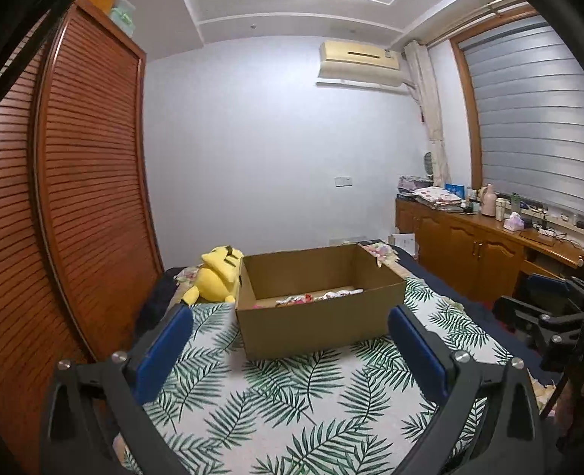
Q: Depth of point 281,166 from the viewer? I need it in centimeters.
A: 209.8 centimeters.
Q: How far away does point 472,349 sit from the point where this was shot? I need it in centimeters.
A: 31.5 centimeters.
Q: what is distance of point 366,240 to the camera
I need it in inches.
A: 95.9 inches.
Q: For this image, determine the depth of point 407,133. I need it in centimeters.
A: 215.0 centimeters.
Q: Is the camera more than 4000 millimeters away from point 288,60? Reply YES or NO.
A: NO.
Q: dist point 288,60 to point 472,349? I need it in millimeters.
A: 2485 millimeters.
